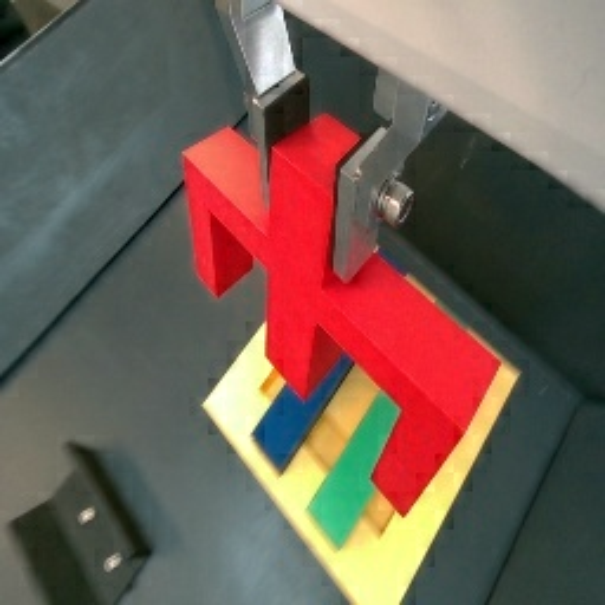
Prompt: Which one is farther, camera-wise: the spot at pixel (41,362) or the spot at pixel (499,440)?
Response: spot at pixel (41,362)

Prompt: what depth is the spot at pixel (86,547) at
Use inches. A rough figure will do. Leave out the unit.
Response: 15

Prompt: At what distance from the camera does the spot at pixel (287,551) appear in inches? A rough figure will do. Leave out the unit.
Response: 15

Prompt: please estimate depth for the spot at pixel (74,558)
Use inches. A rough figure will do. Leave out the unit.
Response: 15

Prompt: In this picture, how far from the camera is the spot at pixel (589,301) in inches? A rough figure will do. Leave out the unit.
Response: 14

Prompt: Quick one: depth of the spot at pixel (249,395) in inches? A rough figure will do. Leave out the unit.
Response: 15

